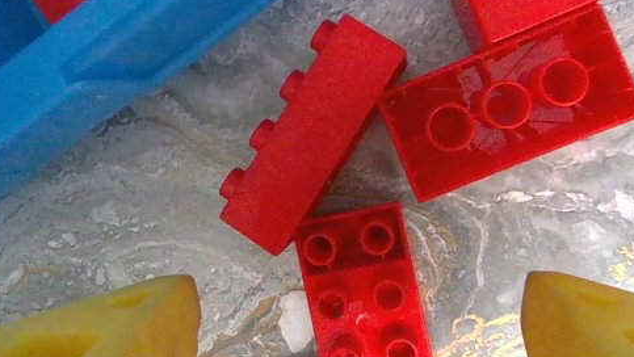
<question>Report the distance the small red lego @ (305, 147) lies ahead of the fingertips along the gripper's heading.
1. 4.8cm
2. 8.5cm
3. 2.7cm</question>
<answer>1</answer>
<question>How far left or right of the fingertips is the small red lego @ (305, 147), in centimetres?</question>
<answer>Left 1.4cm</answer>
